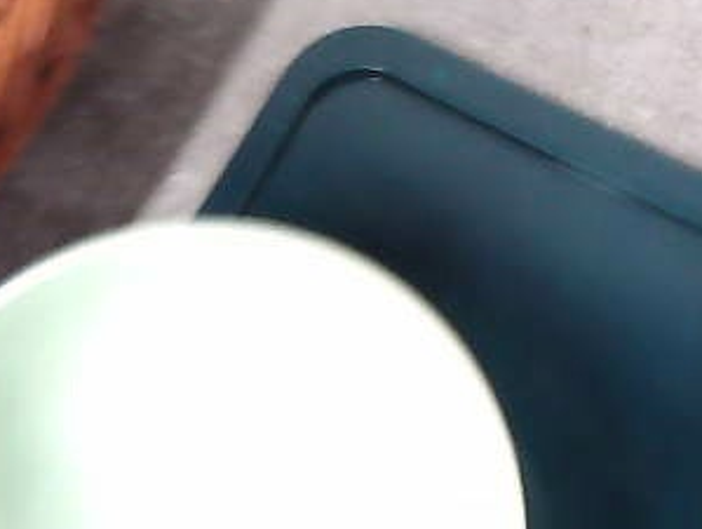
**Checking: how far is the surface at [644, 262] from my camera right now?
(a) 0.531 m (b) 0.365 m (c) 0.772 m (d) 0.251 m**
(d)

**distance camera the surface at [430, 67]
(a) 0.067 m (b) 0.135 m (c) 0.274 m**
(c)

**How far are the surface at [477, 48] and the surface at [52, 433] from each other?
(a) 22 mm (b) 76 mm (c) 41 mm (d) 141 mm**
(d)

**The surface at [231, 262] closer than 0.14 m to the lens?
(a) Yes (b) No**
(b)

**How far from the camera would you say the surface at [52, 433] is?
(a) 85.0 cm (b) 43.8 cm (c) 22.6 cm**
(c)

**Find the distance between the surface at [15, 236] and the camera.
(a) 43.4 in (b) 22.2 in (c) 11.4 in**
(c)

